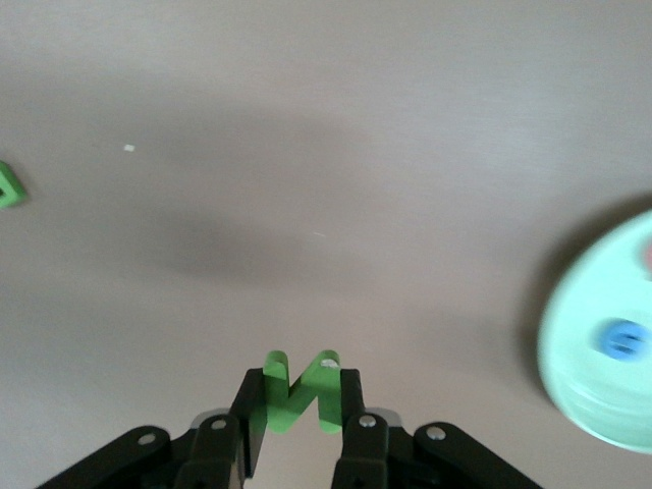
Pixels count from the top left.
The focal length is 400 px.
I want to know how far the point at column 261, row 52 is from the camera. Reply in plain English.
It's about 10.0 in away.

The point at column 54, row 222: more than 20 in from the lens or not?
no

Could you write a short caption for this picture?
A black robot gripper holds a green zigzag letter above a plain grey surface, with a pale mint dish off to the side.

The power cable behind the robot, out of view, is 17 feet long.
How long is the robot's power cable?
The power cable is 17 feet long.

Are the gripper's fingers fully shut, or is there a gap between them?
The gripper is partly open, with its fingers apart around a green piece.

Give me the depth of the point at column 6, row 134. Reply in plain English.
Estimated at 10.9 in.

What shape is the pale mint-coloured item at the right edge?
It looks round, though part of it is cut off by the edge of the photo.

Judging by depth only, is the point at column 219, row 46 nearer to the viewer than the green letter @ column 297, row 392?
no

